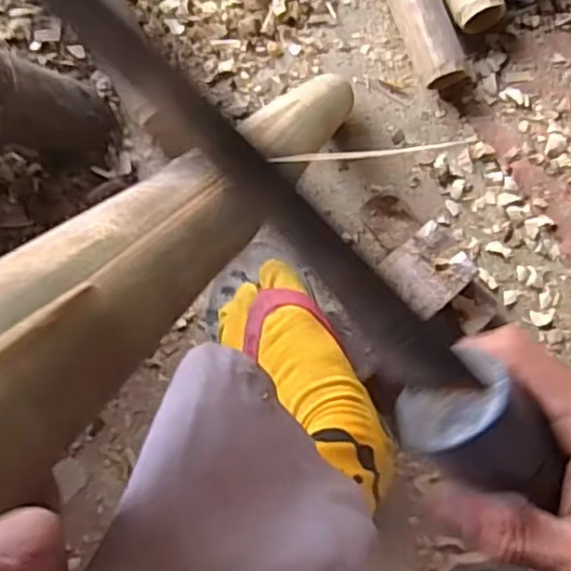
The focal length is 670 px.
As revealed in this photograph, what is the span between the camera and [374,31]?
692 millimetres

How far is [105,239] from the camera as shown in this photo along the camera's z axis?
22.9cm

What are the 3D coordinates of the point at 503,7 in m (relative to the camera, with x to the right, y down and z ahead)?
(0.222, -0.284, 0.635)

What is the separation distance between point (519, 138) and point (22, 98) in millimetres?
461

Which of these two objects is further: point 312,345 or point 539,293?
point 539,293

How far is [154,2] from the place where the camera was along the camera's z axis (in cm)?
72.0

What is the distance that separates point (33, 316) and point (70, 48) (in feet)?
1.99

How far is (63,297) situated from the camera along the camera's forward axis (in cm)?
19.7

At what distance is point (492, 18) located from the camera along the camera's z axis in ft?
2.09

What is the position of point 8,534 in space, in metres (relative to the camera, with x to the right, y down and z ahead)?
(-0.049, 0.045, 0.139)

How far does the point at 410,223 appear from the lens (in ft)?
2.07

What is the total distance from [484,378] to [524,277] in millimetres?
450

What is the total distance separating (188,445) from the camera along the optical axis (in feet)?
0.97

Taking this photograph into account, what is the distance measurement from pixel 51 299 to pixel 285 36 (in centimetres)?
57.8

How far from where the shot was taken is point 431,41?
2.046ft

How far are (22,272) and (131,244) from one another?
0.04 metres

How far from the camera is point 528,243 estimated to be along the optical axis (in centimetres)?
63.6

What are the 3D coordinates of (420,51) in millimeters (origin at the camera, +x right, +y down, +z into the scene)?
(134, -232, 632)

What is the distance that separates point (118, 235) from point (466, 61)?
525mm
